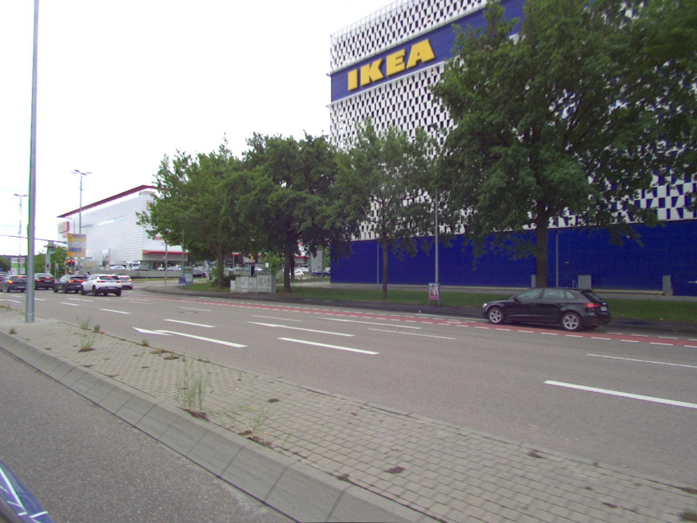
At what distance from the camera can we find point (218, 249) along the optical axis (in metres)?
44.8

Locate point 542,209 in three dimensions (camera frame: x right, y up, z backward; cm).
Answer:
(967, 251, -2169)

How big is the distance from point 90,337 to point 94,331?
2.93m

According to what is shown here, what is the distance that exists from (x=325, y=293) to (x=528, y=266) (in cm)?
1689

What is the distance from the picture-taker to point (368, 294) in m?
33.9

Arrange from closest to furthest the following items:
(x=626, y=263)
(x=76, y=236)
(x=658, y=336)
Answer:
(x=658, y=336)
(x=626, y=263)
(x=76, y=236)

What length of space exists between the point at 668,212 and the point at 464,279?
1590cm

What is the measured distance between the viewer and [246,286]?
37628 mm

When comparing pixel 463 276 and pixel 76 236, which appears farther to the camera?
pixel 76 236

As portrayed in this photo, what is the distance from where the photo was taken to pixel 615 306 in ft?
43.1

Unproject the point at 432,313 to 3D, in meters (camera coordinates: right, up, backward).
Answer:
(4.13, -2.50, -21.48)

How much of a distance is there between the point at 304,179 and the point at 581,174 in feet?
64.0

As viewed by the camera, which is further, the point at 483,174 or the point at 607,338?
the point at 483,174

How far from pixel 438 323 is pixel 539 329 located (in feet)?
11.2

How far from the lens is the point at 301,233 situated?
115 feet

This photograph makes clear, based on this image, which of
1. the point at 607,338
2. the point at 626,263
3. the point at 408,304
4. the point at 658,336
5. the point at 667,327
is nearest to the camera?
the point at 607,338

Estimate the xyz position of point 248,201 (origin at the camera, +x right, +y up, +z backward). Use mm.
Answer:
(-6895, 4038, -29854)

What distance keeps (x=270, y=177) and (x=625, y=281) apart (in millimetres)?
26590

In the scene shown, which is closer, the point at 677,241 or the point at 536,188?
the point at 536,188

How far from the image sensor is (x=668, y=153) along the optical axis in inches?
812

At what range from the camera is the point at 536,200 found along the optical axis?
18708mm

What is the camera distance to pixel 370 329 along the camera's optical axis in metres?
13.3

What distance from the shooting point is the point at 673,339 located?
12.6 meters
